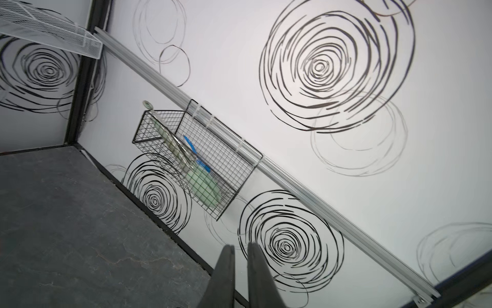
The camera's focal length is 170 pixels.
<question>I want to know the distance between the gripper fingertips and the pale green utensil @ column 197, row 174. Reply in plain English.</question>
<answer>0.297 metres in a straight line.</answer>
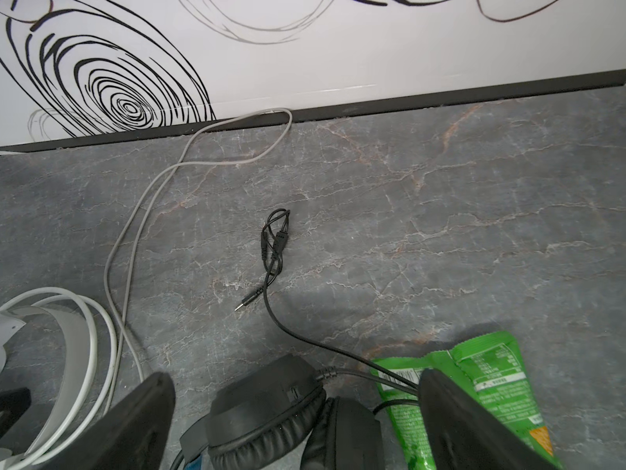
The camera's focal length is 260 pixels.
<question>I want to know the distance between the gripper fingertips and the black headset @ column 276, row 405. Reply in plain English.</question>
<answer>0.110 metres in a straight line.</answer>
